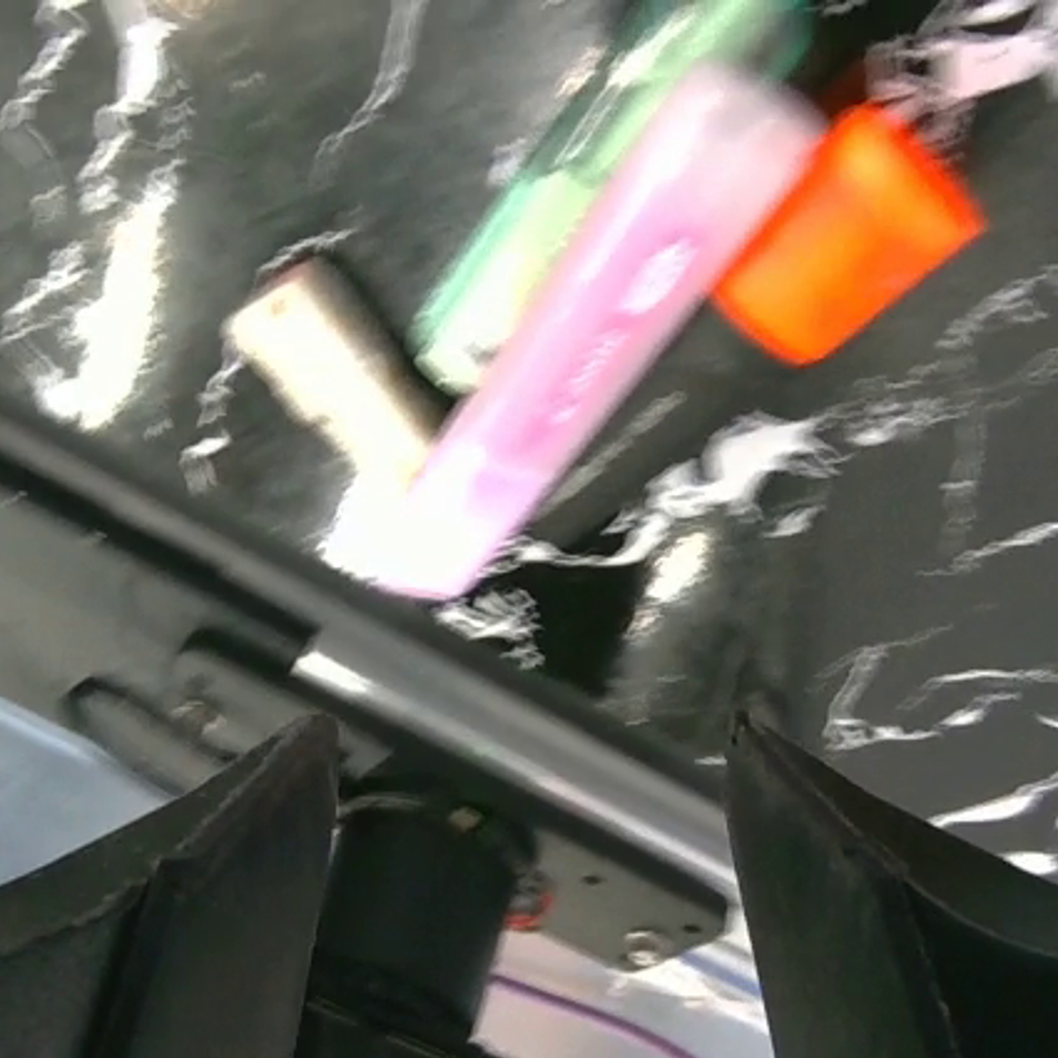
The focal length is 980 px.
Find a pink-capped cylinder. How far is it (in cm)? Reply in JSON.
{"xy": [715, 160], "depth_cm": 13.5}
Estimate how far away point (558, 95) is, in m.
0.157
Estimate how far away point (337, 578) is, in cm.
27.5
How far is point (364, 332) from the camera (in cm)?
19.4
